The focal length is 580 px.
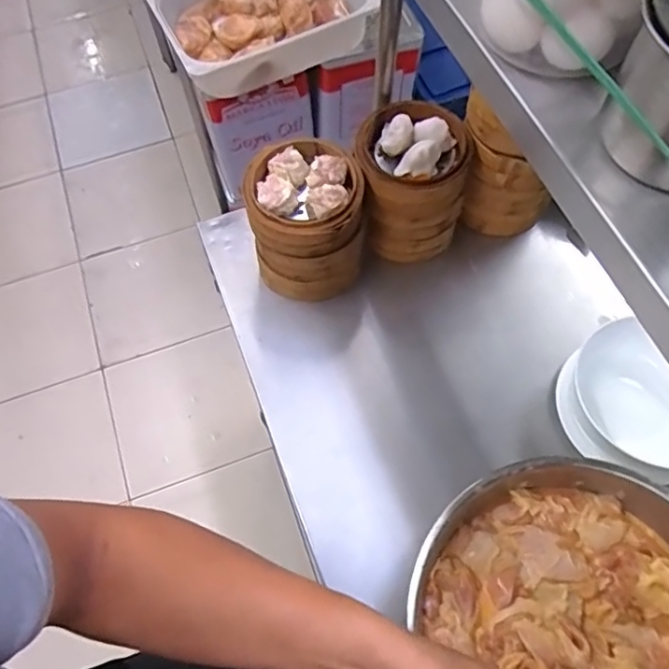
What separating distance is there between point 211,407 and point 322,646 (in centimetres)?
129.5

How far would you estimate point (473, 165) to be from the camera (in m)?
0.759

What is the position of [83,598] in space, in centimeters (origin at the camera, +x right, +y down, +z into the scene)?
(-17.6, 18.5, 40.6)

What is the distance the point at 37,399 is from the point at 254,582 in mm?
1535

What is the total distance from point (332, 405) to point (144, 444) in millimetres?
1118

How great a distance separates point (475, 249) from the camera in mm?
857

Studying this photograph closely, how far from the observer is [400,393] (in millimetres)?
780

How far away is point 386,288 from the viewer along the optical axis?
83.7 cm

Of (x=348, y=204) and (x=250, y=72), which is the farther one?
(x=250, y=72)

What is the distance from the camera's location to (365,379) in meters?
0.784

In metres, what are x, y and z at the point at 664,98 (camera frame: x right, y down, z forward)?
(0.202, -0.145, 0.355)

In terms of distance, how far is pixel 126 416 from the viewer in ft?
5.700

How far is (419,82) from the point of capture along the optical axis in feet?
4.627

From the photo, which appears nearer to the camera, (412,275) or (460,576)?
(460,576)

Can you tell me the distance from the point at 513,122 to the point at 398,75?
765mm

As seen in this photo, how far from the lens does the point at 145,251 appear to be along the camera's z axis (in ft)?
6.383

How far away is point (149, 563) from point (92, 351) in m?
1.498

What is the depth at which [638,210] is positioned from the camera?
1.352 ft

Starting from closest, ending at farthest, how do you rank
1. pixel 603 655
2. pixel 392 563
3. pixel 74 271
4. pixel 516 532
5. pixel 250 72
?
1. pixel 603 655
2. pixel 516 532
3. pixel 392 563
4. pixel 250 72
5. pixel 74 271

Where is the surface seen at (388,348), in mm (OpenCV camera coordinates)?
(74, 20, 801)

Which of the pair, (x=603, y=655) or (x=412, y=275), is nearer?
(x=603, y=655)

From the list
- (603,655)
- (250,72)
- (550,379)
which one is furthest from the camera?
(250,72)

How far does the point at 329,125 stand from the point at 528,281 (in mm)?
791
